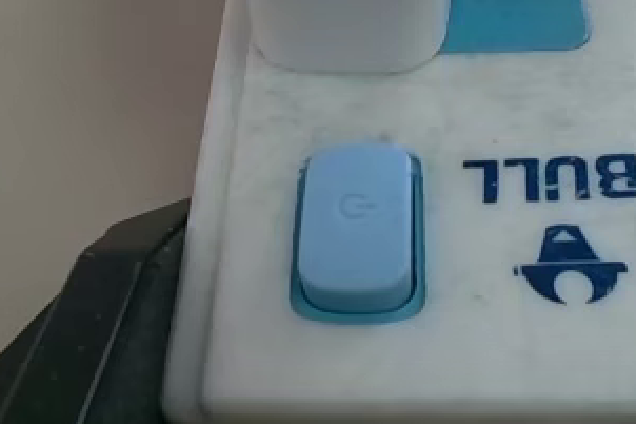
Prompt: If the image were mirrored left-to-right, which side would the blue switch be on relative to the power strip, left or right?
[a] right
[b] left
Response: [a] right

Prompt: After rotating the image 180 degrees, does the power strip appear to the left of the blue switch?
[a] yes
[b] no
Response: [a] yes

